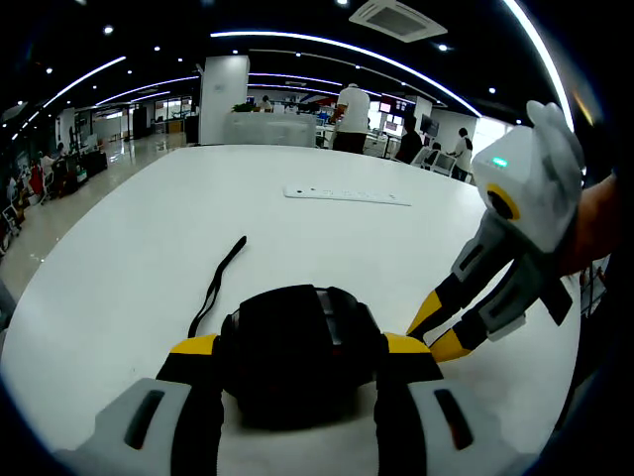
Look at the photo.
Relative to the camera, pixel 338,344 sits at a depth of 7.4cm.
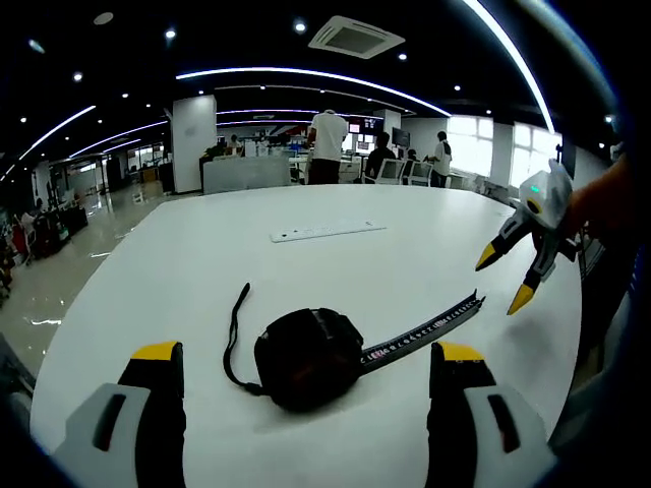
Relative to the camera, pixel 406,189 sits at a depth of 111.9cm.
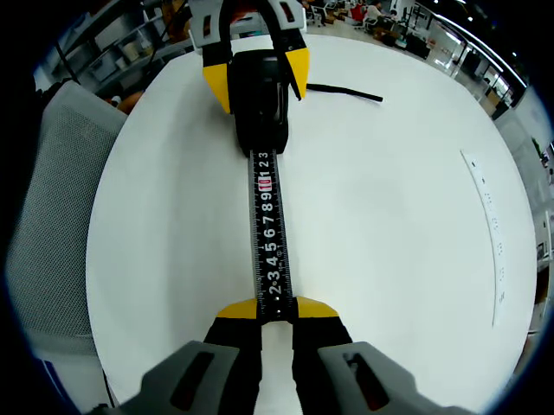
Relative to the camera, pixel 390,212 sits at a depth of 14.3cm.
